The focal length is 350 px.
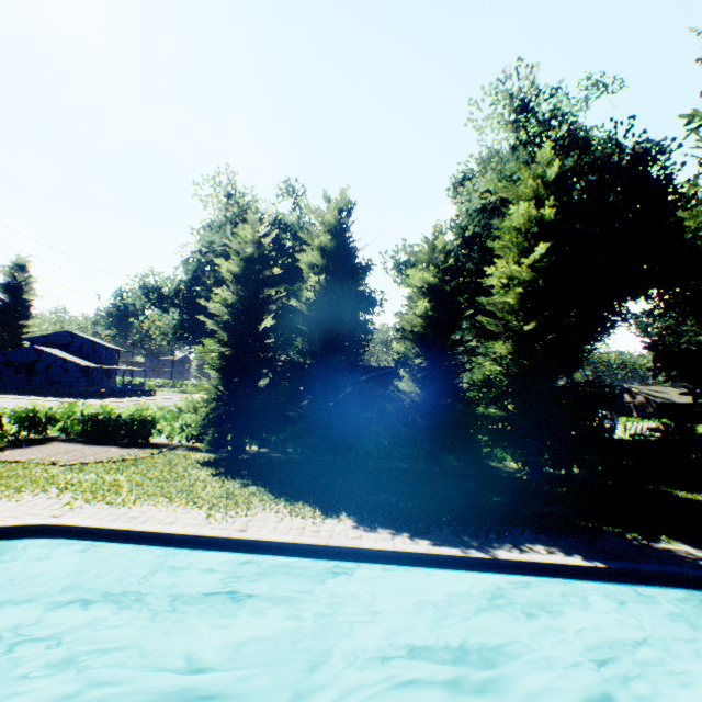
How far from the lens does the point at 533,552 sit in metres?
9.05

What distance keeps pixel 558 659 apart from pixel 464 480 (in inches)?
292

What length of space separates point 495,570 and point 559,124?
2793cm

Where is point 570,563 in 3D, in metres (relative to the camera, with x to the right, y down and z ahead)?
(5.33, 5.14, 8.51)

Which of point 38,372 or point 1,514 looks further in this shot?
point 38,372

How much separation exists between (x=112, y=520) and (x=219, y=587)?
135 inches

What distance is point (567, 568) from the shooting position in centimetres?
855

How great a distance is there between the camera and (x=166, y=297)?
32.6 meters

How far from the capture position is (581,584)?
850 centimetres

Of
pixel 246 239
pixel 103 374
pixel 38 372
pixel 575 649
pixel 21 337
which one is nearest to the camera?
pixel 575 649

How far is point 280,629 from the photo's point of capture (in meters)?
8.56

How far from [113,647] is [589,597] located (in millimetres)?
11665

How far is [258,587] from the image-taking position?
8.67 metres

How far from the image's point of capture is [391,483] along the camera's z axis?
14539 millimetres

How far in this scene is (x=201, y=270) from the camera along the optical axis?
1166 inches

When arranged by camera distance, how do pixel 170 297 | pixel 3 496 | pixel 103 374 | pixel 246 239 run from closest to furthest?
pixel 3 496
pixel 246 239
pixel 170 297
pixel 103 374

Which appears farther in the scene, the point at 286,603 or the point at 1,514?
the point at 1,514

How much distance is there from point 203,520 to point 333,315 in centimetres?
1010

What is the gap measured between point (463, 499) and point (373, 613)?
595 cm

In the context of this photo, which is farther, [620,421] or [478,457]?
[620,421]

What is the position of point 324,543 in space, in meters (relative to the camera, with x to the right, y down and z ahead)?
(-0.67, 4.77, 8.70)

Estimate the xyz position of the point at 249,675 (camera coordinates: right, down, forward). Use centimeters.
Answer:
(-227, 726, 786)

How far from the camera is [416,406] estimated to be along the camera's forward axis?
17203 mm
